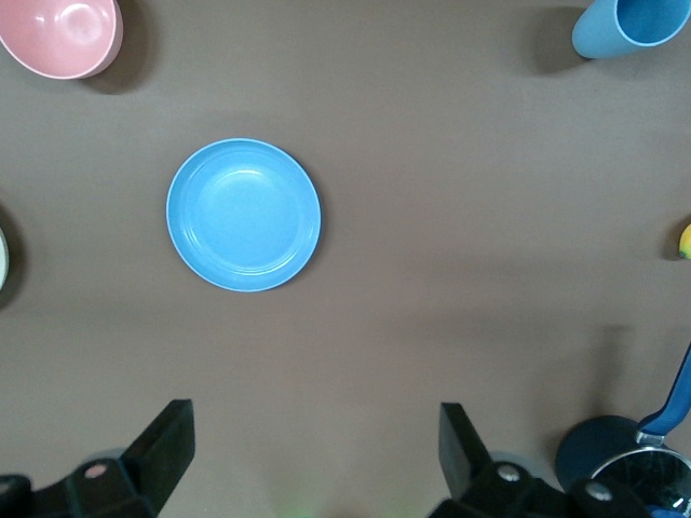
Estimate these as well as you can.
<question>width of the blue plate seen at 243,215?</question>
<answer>About 0.197m.</answer>
